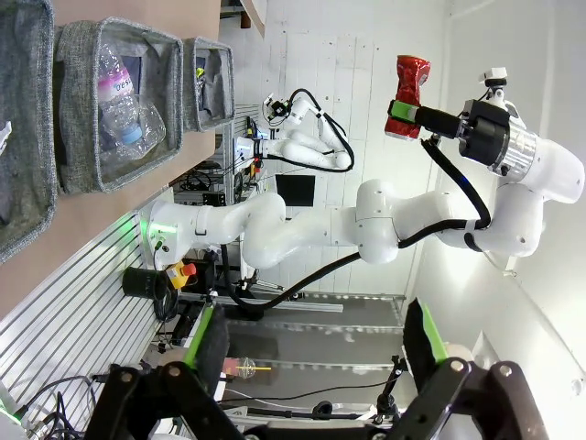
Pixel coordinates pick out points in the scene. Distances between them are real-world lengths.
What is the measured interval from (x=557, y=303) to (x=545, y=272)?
22.1 cm

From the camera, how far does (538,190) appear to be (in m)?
0.422

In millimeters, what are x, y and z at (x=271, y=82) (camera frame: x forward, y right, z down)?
(3239, -255, -1503)

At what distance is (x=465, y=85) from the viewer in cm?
269.1

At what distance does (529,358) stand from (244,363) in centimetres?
173.9

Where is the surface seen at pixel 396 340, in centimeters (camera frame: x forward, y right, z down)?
(338.9, 111.0, 125.4)

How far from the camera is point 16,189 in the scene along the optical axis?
254 millimetres

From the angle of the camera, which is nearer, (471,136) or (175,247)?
(471,136)

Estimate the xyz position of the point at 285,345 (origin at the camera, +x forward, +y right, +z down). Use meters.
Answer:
(3.236, -0.109, 1.210)

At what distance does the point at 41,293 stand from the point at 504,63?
9.572 feet

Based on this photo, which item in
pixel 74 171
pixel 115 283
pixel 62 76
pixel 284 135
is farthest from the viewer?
pixel 284 135

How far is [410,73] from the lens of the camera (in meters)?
0.417

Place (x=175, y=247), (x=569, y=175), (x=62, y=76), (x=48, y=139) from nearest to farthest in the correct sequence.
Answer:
(x=48, y=139), (x=62, y=76), (x=569, y=175), (x=175, y=247)

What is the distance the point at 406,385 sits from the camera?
9.152 feet

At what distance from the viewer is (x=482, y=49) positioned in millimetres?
2314

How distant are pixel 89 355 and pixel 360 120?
3.294 metres

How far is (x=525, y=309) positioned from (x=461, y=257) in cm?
104.6

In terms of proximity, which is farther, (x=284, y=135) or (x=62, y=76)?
(x=284, y=135)

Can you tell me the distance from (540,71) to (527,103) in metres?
0.257

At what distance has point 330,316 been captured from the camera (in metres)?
3.716

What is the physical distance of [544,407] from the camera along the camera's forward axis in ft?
4.420

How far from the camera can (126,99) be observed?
420mm

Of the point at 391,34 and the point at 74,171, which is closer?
the point at 74,171
